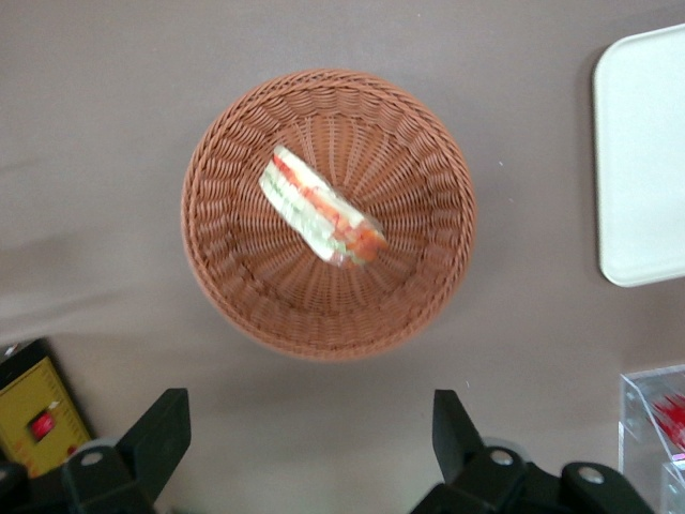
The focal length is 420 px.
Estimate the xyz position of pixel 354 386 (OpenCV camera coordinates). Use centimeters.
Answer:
(1.2, 15.7, 52.9)

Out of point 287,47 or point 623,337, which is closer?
point 287,47

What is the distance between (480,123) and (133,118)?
1.197ft

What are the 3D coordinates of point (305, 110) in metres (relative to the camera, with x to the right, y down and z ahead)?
(-0.040, -0.151, 0.412)

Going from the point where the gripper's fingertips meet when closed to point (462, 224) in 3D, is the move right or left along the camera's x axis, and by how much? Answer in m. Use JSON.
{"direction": "right", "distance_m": 0.128}

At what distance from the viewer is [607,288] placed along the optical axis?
0.492 m

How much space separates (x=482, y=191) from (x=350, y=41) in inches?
8.21

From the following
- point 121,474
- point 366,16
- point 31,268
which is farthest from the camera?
point 31,268

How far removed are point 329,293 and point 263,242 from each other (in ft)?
0.311

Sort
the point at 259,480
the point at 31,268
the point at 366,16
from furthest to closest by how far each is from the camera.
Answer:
the point at 259,480 > the point at 31,268 > the point at 366,16

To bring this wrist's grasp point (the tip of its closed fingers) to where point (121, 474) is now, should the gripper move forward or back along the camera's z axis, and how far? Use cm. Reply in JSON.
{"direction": "back", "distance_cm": 6.5}

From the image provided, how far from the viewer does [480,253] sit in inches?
18.82

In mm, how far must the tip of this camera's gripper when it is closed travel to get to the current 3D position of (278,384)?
386

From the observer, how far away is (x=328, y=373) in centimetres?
52.4

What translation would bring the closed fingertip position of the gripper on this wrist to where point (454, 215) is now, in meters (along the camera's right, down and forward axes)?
(0.123, -0.100, 0.258)

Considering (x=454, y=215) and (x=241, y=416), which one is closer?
(x=454, y=215)

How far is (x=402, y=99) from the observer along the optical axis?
1.241ft

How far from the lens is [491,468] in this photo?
0.325ft

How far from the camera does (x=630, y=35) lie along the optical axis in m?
0.408

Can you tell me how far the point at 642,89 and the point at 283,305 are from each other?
44.4 cm

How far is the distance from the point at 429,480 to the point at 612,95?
0.522m

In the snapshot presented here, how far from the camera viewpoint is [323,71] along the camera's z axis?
37.1 cm

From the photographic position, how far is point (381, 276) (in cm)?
47.1

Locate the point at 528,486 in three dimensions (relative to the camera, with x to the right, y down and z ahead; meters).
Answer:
(0.043, 0.053, 0.097)

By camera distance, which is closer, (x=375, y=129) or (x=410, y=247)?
(x=375, y=129)

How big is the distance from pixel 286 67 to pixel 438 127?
0.548 feet

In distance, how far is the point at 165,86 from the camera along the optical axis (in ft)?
1.392
